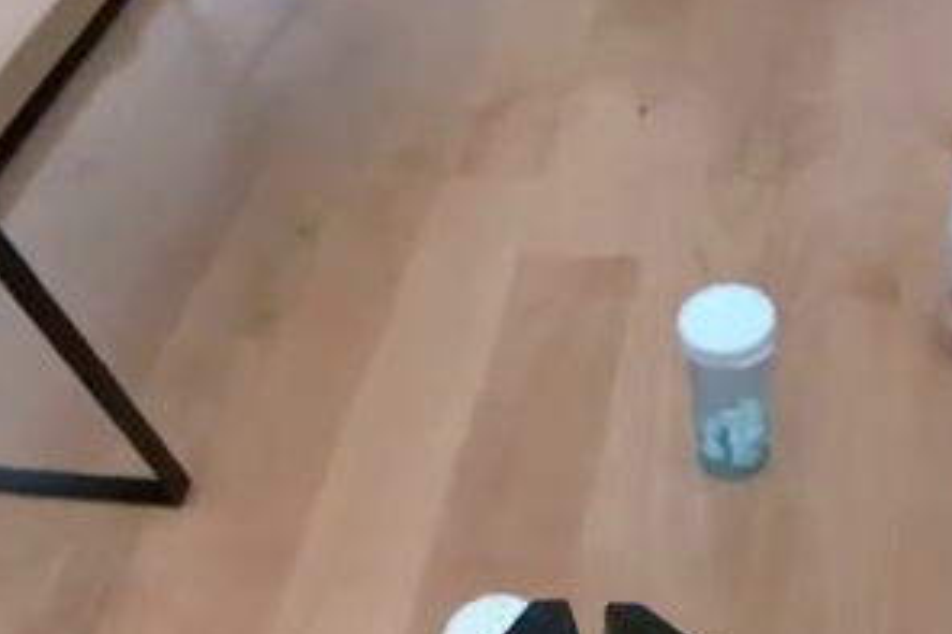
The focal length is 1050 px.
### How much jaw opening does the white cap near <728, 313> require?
0.025 m

